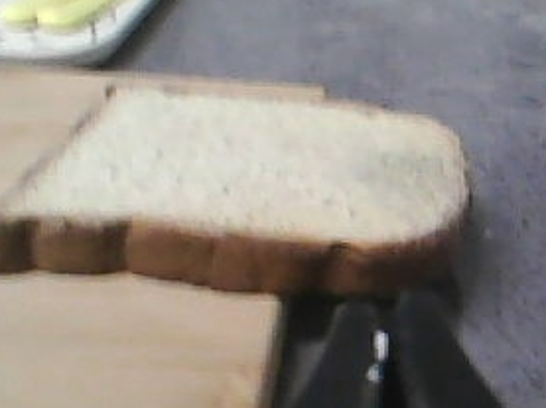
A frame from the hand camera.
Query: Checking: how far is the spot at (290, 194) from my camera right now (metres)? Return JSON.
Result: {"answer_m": 0.31}
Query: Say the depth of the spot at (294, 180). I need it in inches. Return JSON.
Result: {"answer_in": 12}
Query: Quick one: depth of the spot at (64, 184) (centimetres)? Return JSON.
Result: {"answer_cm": 31}
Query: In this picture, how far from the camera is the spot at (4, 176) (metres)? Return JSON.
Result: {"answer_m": 0.35}
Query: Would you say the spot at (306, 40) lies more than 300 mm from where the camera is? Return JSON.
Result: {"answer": true}
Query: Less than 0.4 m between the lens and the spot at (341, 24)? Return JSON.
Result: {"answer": false}
